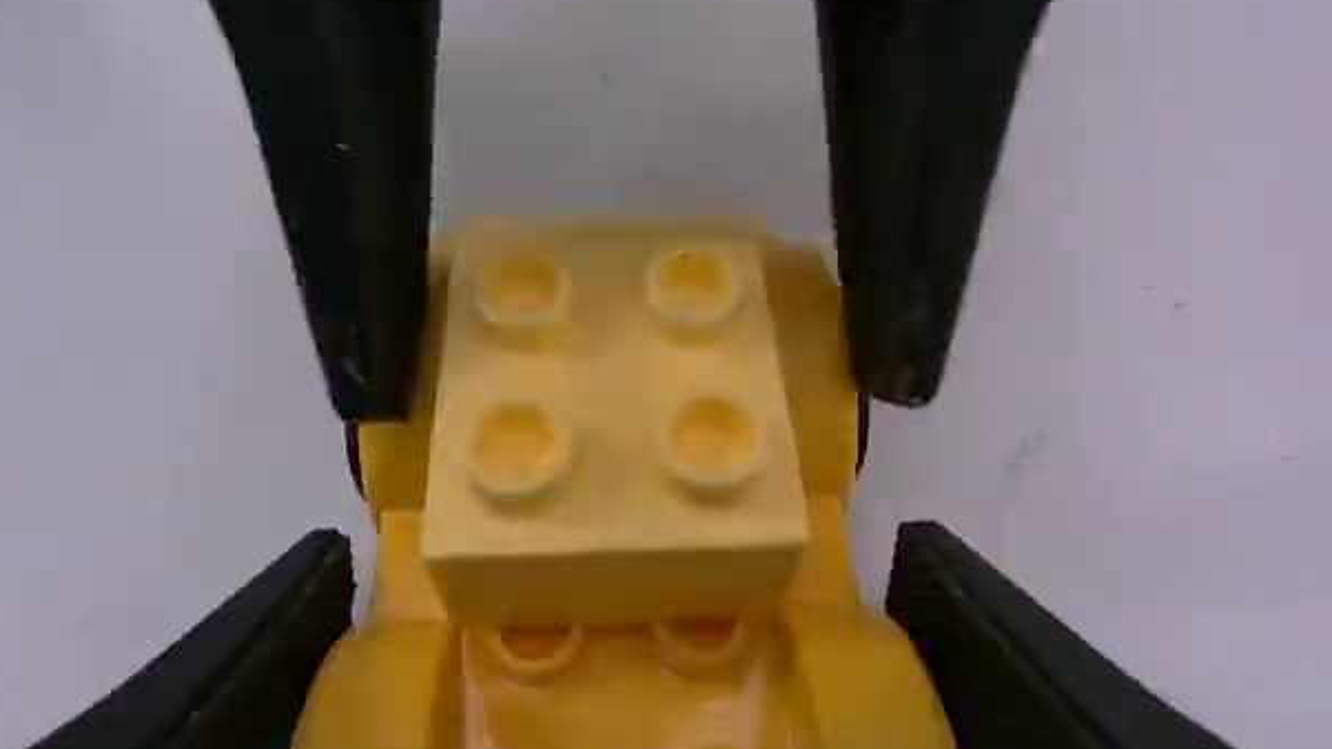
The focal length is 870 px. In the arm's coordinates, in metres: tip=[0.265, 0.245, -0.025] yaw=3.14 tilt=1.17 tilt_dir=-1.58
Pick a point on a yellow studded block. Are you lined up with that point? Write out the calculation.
Yellow studded block: at (617, 484)
Where the gripper would land if it went straight down: (633, 579)
Gap right in the image ≈ -0.002 m
Gap up in the image ≈ -0.001 m
Image right, in the arm's axes = (cos(yaw), sin(yaw)) = (cos(3.14), sin(3.14)) = (-1.000, 0.002)
Image up, in the arm's axes = (-sin(yaw), cos(yaw)) = (-0.002, -1.000)
Move = gap right · image right + gap up · image up = -0.002 · (-1.000, 0.002) + (-0.001) · (-0.002, -1.000) = (0.002, 0.001) m
New position = tip + move = (0.265, 0.245) + (0.002, 0.001) = (0.267, 0.246) m
Distance to move = √(0.002² + 0.001²) = 0.002 m
Lined up (within 0.02 m)? 0.002 < 0.02, so yes
